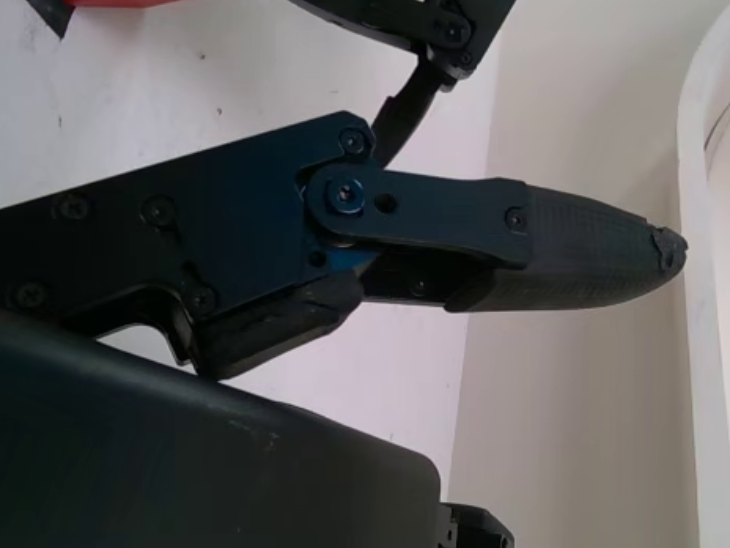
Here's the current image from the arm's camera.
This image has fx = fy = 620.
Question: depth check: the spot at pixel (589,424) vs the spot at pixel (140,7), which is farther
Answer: The spot at pixel (589,424).

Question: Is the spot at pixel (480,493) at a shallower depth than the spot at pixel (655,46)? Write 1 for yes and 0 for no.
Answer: 1

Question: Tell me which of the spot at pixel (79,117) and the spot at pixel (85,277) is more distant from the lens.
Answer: The spot at pixel (79,117).

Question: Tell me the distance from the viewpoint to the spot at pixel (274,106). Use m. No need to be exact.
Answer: 0.35 metres.

